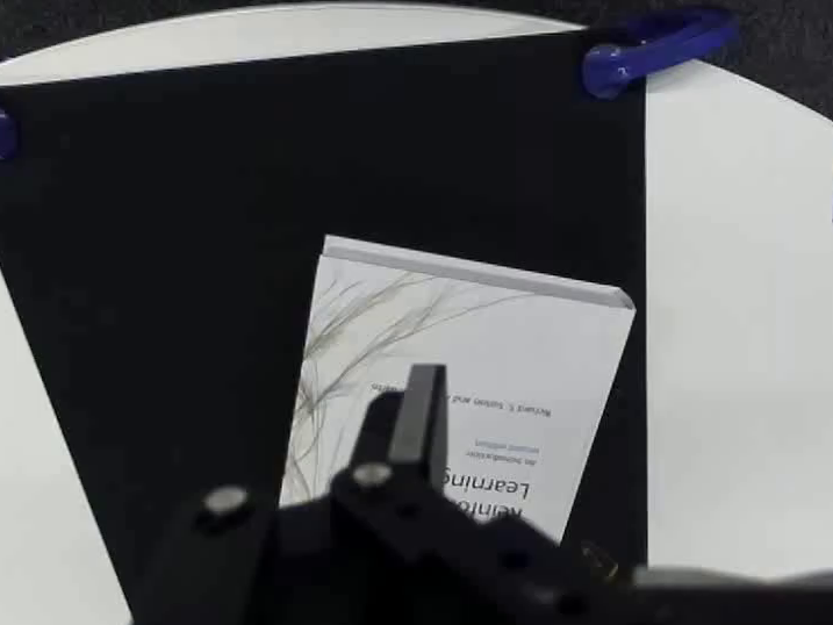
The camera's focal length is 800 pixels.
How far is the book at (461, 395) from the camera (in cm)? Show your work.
Actual span ~ 18.1 cm
Edges: (301, 369), (599, 419)
Span in pixels = sqrt((599 - 301)**2 + (419 - 369)**2) = 302 px
Depth = focal length * actual span / span in pixels = 800 * 18.1 / 302 = 47.9 cm
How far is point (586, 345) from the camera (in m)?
0.470
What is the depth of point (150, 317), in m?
0.470
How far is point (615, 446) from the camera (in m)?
0.547
